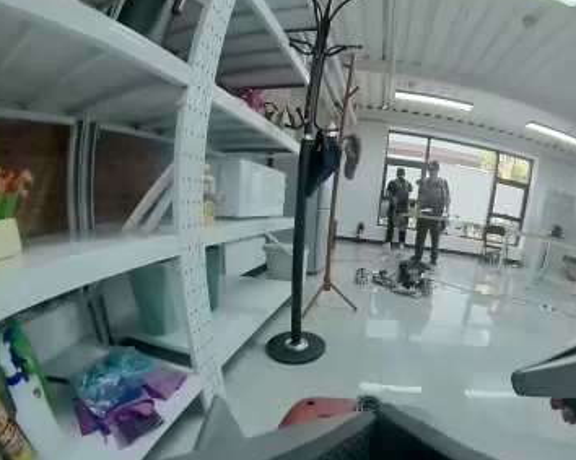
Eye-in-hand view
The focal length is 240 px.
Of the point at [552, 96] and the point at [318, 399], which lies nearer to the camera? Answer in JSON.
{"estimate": "point at [318, 399]"}
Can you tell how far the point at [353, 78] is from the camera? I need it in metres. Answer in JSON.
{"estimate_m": 3.78}
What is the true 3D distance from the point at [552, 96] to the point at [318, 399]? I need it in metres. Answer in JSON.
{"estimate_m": 4.63}
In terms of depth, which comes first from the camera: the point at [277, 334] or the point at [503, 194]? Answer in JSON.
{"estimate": "point at [277, 334]"}
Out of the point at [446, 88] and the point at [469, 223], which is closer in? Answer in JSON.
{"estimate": "point at [446, 88]"}
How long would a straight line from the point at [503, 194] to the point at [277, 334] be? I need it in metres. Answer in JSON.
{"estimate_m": 5.38}
